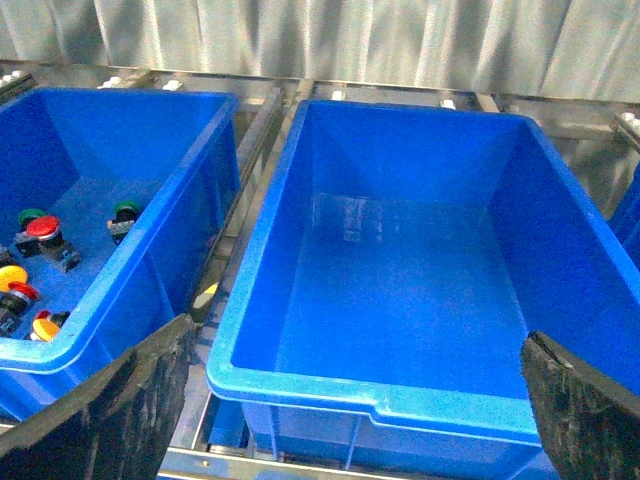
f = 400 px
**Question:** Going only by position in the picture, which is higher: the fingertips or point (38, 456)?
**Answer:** the fingertips

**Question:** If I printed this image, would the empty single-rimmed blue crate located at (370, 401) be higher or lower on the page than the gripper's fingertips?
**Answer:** lower

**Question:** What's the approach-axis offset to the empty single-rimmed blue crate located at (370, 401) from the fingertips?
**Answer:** 91 mm

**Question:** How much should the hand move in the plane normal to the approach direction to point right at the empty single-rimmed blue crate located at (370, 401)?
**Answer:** 23 mm right / 143 mm down

